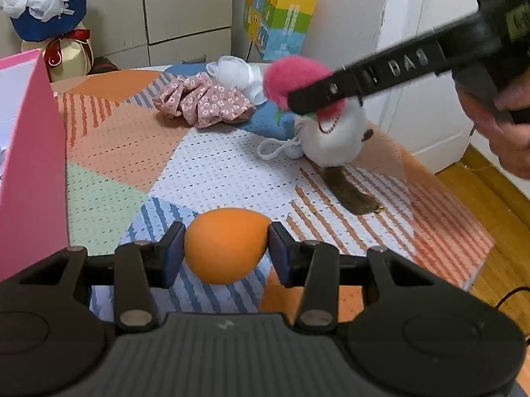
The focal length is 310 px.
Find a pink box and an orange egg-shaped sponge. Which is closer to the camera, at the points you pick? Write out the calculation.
Pink box: pixel (1, 102), depth: about 26.9 cm
Orange egg-shaped sponge: pixel (224, 240), depth: about 13.0 cm
Depths: 13.0 < 26.9
Closer to the camera: orange egg-shaped sponge
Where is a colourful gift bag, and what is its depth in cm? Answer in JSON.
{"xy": [276, 13], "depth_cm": 68.5}
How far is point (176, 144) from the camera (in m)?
0.32
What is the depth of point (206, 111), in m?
0.30
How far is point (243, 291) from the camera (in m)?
0.20
